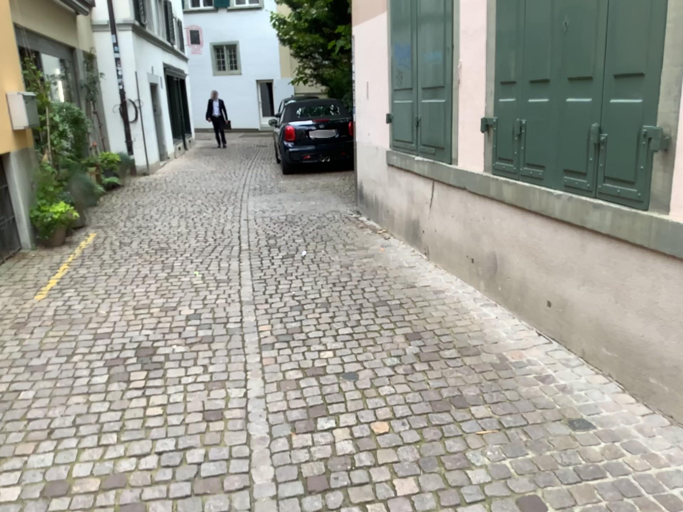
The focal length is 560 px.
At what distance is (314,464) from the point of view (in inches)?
90.5

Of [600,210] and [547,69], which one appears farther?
[547,69]

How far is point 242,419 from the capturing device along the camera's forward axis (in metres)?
2.64

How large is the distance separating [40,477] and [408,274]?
3007 millimetres

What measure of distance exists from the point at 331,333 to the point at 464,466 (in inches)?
57.7

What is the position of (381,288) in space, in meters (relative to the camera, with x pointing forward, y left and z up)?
(4.29, -0.35, -0.24)

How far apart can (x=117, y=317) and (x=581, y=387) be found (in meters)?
2.96

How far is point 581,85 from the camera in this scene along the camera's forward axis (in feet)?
9.04

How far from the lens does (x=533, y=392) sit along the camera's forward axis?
2723 millimetres

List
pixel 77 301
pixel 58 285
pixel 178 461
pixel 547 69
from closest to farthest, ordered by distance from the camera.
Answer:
pixel 178 461 < pixel 547 69 < pixel 77 301 < pixel 58 285

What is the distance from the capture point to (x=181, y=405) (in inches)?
108

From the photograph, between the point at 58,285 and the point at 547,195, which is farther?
the point at 58,285

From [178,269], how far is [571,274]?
3.31 meters

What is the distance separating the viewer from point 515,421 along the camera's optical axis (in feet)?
8.20

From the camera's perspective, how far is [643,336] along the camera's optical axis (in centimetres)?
252

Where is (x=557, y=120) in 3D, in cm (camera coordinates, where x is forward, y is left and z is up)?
(298, -118, 72)

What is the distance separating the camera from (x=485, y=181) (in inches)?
150

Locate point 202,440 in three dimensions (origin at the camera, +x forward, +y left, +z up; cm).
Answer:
(248, 59, -81)

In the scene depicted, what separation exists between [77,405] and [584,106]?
2.90 m

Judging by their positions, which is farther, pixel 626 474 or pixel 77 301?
pixel 77 301

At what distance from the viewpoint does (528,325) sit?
3.44 m

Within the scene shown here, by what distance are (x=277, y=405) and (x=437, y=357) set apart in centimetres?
96

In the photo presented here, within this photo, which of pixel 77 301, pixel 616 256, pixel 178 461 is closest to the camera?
pixel 178 461
